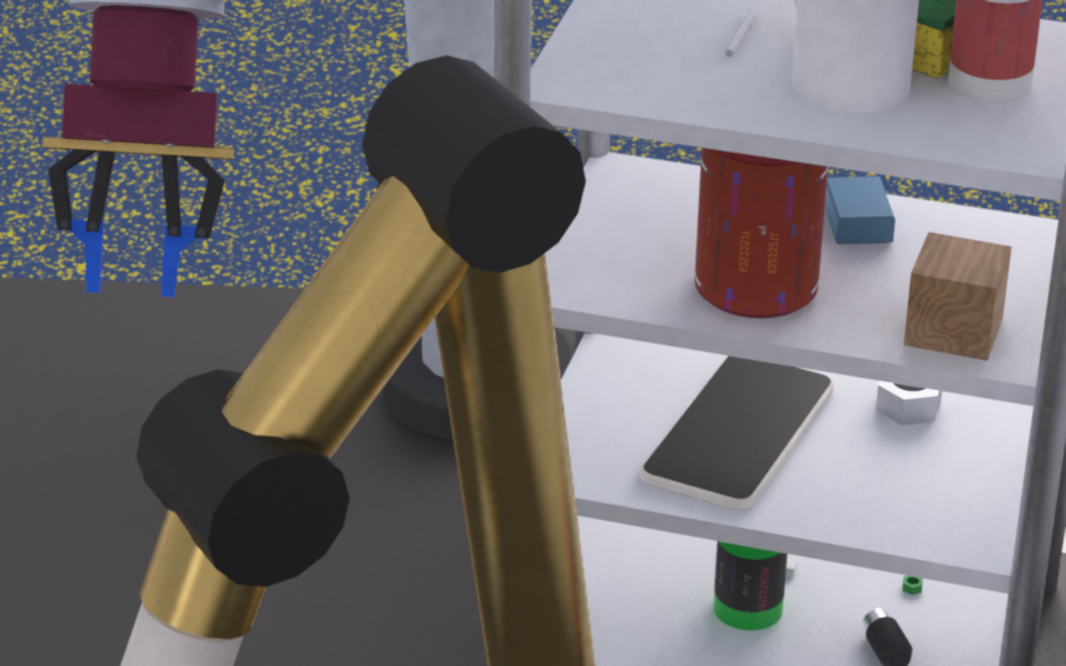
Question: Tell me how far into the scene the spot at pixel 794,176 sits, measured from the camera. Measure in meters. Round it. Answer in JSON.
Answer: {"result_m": 1.6}

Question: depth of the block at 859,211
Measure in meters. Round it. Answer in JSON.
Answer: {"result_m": 1.7}

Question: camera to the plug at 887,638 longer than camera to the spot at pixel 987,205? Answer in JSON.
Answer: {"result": false}

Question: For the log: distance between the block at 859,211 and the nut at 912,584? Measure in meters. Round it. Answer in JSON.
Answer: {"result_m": 0.3}

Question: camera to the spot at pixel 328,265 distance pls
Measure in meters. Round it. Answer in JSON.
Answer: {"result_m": 1.3}

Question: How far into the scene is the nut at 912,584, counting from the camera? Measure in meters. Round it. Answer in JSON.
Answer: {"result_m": 1.9}

